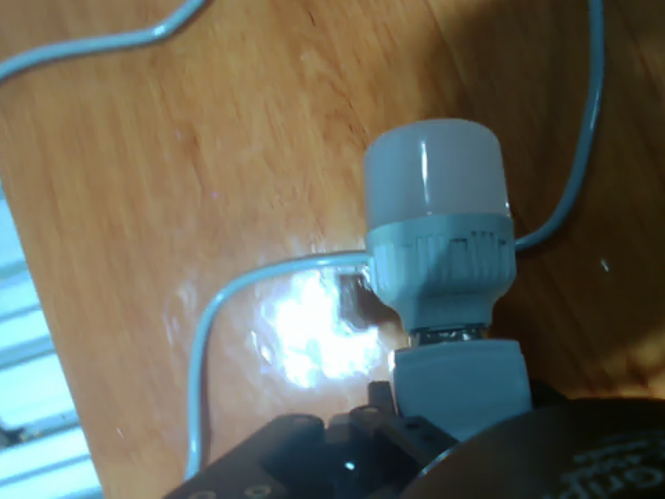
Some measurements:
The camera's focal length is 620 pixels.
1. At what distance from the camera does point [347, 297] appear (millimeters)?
344 mm
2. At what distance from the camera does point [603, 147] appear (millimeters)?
334 mm
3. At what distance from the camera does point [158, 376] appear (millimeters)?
350 mm
